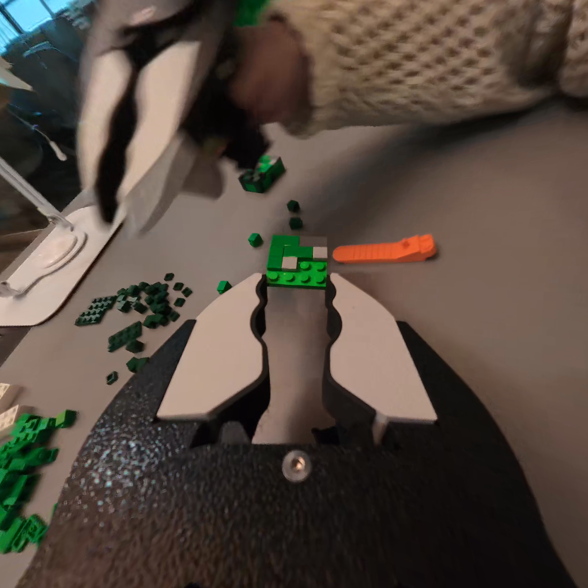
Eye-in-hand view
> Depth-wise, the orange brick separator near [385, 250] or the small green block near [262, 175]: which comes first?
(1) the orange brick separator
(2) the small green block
1
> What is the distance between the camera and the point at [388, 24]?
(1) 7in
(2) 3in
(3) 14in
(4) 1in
1
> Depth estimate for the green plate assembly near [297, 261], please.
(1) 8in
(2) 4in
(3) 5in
3
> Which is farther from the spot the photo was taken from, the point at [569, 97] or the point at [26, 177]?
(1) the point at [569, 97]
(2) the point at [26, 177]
2
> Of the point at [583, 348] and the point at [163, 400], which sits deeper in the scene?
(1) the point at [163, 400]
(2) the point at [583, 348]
2
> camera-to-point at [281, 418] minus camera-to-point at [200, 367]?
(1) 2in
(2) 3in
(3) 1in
2
